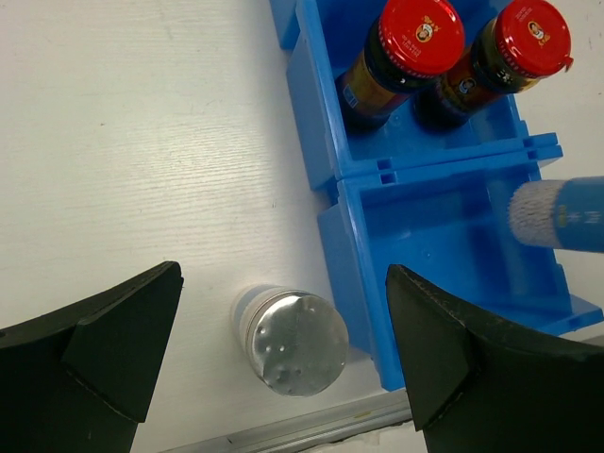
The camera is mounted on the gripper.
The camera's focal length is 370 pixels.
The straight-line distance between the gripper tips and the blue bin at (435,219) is 11.7 inches.
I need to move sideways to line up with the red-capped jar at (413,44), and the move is 3.4 inches to the right.
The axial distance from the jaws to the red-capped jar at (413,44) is 7.2 inches.
